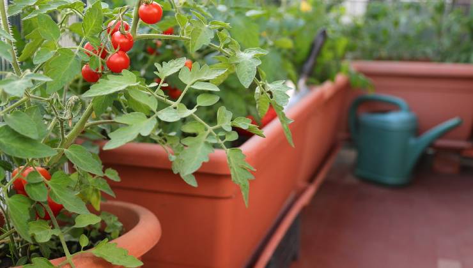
The scene depth at the green leaf located at [240, 171] is 100cm.
The actual distance between the green leaf located at [240, 171] and the watering can handle located at [371, 99] is close to 182cm.
From where the picture was taken, the green watering can is about 257cm away.
Seen from the camera, of the surface at [422, 210] and the watering can handle the further one is the watering can handle.
In this image, the depth of the surface at [205, 99] is roughly 101cm.
Of the two, the surface at [206, 218] and the surface at [342, 194], the one nearest the camera is the surface at [206, 218].
The Euclidean distance from the green watering can located at [389, 140] to the surface at [205, 99] measures 166cm.
The straight-line distance between the surface at [342, 194] and the surface at [422, 210] is 28cm.
